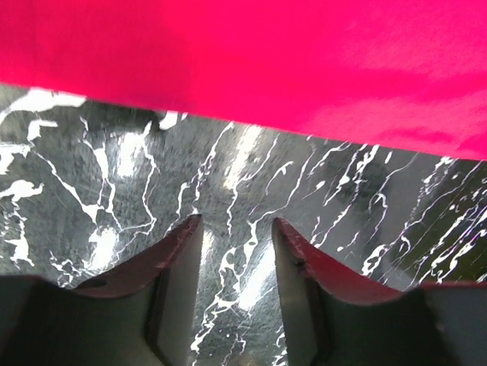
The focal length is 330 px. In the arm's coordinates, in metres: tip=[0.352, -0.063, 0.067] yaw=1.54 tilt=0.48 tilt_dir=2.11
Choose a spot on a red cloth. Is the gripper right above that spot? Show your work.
Red cloth: at (393, 60)
Where the gripper would land: (200, 164)
Gap right in the image: about 0.116 m
Gap up in the image: about 0.050 m
Image right, in the arm's axes = (cos(yaw), sin(yaw)) = (cos(1.54), sin(1.54)) = (0.031, 1.000)
Image up, in the arm's axes = (-sin(yaw), cos(yaw)) = (-1.000, 0.031)
Move = gap right * image right + gap up * image up = 0.116 * (0.031, 1.000) + 0.050 * (-1.000, 0.031) = (-0.046, 0.118) m
Target = tip + move = (0.352, -0.063) + (-0.046, 0.118) = (0.306, 0.055) m
Length of the move = sqrt((-0.046)^2 + 0.118^2) = 0.127 m
Lined up (within 0.02 m)? 0.127 >= 0.02, so no
